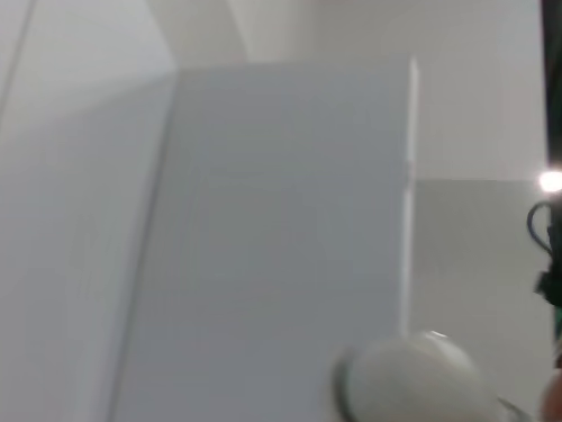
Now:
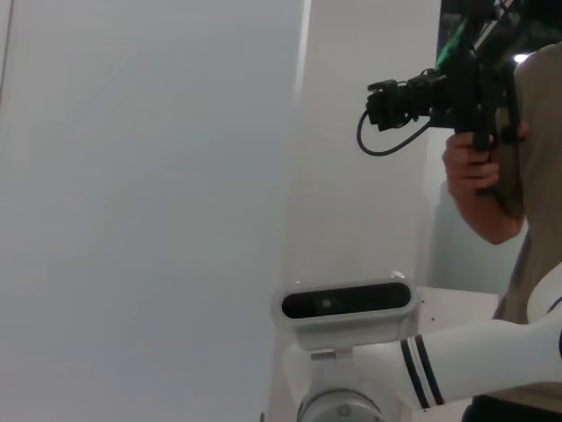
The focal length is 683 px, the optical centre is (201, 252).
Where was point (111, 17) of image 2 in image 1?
[227, 261]
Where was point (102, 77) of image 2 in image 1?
[217, 312]
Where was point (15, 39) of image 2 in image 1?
[142, 281]
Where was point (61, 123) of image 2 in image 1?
[177, 353]
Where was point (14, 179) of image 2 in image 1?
[130, 405]
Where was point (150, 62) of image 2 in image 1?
[260, 299]
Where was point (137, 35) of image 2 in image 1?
[249, 276]
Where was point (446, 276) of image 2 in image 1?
out of view
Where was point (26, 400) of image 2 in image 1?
out of view
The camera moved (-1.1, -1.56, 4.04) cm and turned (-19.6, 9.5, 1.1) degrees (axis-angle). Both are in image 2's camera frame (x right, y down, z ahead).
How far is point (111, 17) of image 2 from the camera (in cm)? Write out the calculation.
Match in image 1: (227, 261)
Lens distortion: small
Without the rotation = (227, 261) rotated by (19.6, -9.5, -1.1) degrees = (108, 18)
Disparity in x = 108 − 111 = -3 px, too small to triangulate
Estimated depth ≈ 86.5 cm
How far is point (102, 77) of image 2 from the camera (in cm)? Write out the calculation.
Match in image 1: (217, 312)
Lens distortion: small
Without the rotation = (217, 312) rotated by (19.6, -9.5, -1.1) degrees = (100, 74)
Disparity in y = 74 − 77 = -3 px, too small to triangulate
Estimated depth ≈ 86.6 cm
